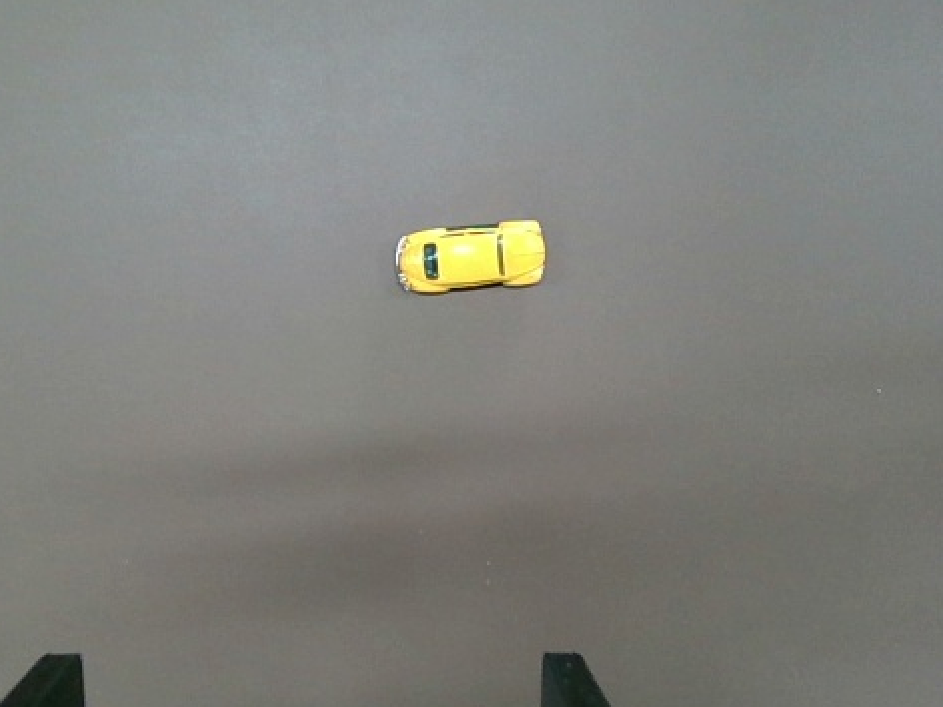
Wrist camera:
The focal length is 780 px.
Measured along the approach axis, the fingertips are short of the yellow beetle car by 40.7 cm.
The horizontal and vertical correction to target the yellow beetle car is 9.4 cm to the right and 11.2 cm up.
